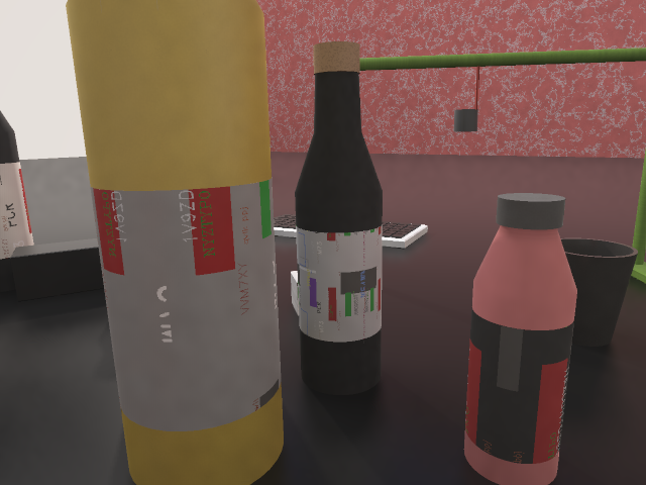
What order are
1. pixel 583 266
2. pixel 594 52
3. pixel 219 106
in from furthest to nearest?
pixel 594 52
pixel 583 266
pixel 219 106

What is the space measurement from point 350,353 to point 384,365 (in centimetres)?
5.9

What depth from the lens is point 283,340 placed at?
0.41 metres

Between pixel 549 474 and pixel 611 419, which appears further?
pixel 611 419

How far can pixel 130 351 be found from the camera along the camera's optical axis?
0.22m

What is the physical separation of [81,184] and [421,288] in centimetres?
167.8

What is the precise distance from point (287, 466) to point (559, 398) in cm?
14.6

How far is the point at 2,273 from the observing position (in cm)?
55.0

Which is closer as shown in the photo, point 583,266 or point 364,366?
point 364,366

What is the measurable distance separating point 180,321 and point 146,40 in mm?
118

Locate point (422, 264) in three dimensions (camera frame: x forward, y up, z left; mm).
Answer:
(631, -30, -135)

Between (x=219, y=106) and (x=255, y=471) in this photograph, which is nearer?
(x=219, y=106)

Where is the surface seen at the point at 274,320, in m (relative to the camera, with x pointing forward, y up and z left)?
(0.245, -0.041, 0.026)

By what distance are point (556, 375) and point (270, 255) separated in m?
0.15

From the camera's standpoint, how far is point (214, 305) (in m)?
0.21

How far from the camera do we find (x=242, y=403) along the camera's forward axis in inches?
9.02

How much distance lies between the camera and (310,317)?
1.039 feet

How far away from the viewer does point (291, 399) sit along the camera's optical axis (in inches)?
12.48

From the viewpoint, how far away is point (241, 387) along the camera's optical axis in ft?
0.74

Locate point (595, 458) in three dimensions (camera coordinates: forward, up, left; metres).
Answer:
(0.255, -0.119, -0.150)

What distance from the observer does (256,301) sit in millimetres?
227

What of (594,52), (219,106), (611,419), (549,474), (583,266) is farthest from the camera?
(594,52)

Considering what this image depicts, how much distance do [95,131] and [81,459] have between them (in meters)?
0.19
